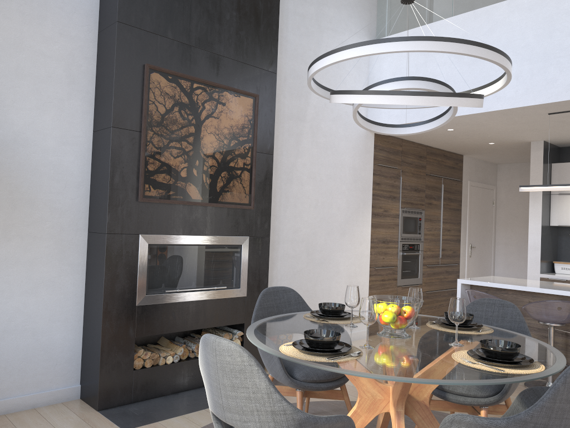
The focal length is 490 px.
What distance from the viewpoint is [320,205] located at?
5.33m

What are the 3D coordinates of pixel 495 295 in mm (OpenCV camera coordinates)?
(2077, 799, 4867)

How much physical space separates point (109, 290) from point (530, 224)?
513 cm

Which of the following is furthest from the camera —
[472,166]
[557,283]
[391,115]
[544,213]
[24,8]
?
[472,166]

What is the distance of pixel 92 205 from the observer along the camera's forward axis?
11.7ft

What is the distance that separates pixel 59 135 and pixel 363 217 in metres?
3.50

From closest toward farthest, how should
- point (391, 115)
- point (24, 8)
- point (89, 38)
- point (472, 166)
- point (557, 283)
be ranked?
point (24, 8) < point (89, 38) < point (557, 283) < point (391, 115) < point (472, 166)

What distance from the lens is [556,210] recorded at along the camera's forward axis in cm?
624

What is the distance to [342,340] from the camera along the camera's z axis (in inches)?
92.3

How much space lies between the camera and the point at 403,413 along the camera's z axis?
231 centimetres

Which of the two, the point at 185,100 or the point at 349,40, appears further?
the point at 349,40

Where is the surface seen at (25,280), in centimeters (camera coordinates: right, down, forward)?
(-175, 44, 332)

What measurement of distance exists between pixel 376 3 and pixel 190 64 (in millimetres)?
3145

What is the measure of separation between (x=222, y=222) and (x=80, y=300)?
121 centimetres

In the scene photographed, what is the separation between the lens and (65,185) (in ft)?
11.5

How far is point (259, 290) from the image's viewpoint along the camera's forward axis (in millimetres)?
4322

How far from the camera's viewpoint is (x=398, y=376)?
1.80 m

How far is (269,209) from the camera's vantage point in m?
4.39

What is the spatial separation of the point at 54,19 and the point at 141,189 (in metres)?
1.32

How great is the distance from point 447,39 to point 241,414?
1.68 m

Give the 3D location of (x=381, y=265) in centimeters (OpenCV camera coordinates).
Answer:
(118, 63, 609)

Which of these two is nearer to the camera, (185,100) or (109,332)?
(109,332)

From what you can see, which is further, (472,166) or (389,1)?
(472,166)
